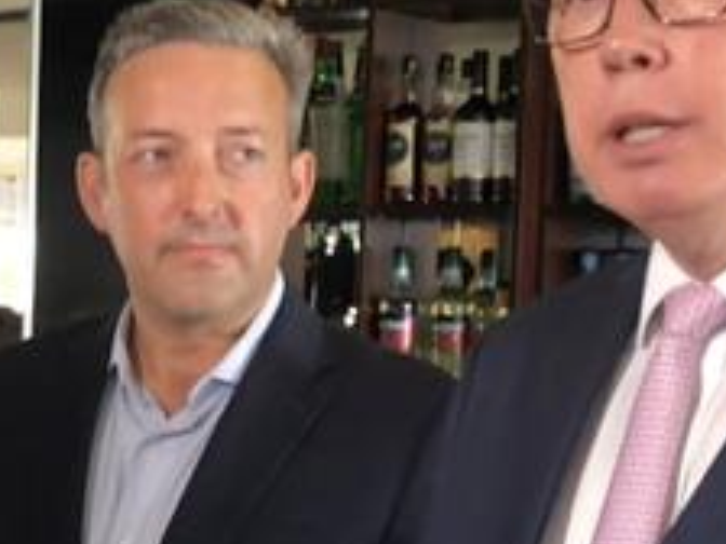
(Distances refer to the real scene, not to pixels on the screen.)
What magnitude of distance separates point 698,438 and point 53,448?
676mm

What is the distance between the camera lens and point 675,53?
3.30 feet

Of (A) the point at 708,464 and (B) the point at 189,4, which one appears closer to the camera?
(A) the point at 708,464

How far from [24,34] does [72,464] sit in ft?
11.6

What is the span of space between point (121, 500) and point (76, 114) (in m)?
3.58

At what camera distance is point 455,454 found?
1.16m

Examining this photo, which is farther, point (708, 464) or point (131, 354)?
point (131, 354)

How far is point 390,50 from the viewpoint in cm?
411

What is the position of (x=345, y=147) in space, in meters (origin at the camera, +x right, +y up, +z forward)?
(-0.04, 0.29, 4.24)

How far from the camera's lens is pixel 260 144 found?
1.50m

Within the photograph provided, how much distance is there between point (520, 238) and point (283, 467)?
241 centimetres

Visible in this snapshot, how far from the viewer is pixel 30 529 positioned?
1476 millimetres

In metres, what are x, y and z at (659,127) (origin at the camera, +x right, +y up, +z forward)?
(0.16, 0.08, 1.01)

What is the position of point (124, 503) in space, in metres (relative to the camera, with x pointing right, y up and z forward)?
(-0.20, -0.19, 1.50)

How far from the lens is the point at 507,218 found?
3962 mm

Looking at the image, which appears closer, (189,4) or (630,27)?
(630,27)

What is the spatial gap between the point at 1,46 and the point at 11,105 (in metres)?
0.16

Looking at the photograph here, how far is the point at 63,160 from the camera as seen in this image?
497cm

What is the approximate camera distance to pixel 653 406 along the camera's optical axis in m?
1.03

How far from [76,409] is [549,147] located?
2.39 metres

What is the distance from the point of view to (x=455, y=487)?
1.14 m
